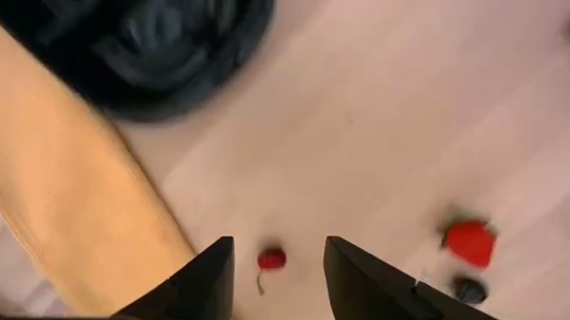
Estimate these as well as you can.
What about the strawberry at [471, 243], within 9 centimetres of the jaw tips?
No.
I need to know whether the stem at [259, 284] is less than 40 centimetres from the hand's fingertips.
Yes.
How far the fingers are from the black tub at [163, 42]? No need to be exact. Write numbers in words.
Twenty centimetres.
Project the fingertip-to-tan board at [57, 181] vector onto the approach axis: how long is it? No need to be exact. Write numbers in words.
Fifteen centimetres.
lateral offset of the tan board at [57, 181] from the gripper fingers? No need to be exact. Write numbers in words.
Left by fifteen centimetres.
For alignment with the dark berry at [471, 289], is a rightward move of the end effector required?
Yes.
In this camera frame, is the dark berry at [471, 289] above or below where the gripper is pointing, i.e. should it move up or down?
Down.
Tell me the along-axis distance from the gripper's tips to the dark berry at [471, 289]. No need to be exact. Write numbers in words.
Thirteen centimetres.
